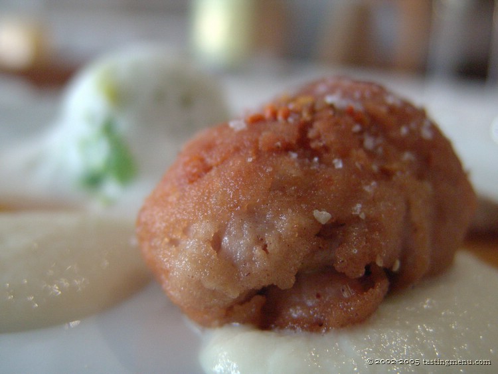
From where the picture was taken, the spot at (x=113, y=289) is about 9.7 cm away.
The depth of the golden brown crust at pixel (x=305, y=208) is 8.8 cm.
The spot at (x=421, y=195) appears at a camera distance of 9.3 cm.
Looking through the camera, the spot at (x=357, y=92) is about 10.0 cm away.
Along the camera's viewing axis, the spot at (x=49, y=244) is 9.8 cm out.
